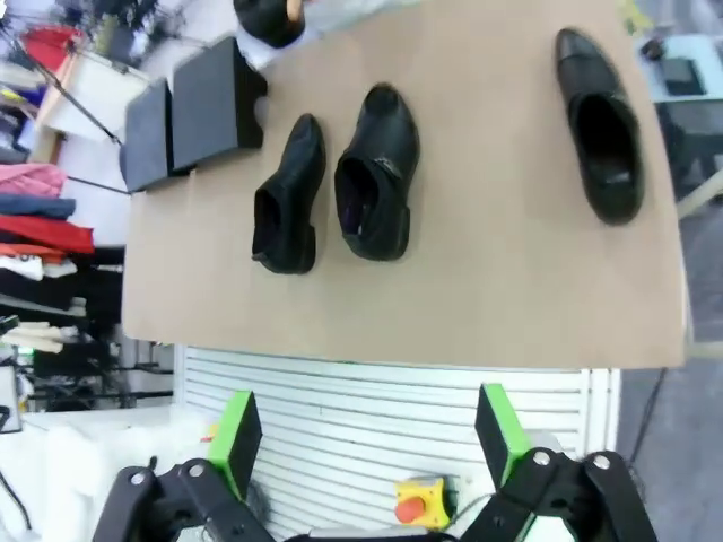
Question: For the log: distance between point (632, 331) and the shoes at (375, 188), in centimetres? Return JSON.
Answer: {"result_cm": 35.9}

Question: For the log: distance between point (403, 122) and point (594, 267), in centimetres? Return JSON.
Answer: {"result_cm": 32.1}

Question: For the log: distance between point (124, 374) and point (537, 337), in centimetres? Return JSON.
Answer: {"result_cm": 309.3}

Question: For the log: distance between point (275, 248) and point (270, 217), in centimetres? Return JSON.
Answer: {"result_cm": 6.2}

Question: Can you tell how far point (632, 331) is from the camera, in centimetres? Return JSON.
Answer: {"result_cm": 39.6}

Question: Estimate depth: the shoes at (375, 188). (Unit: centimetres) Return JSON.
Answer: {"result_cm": 51.4}

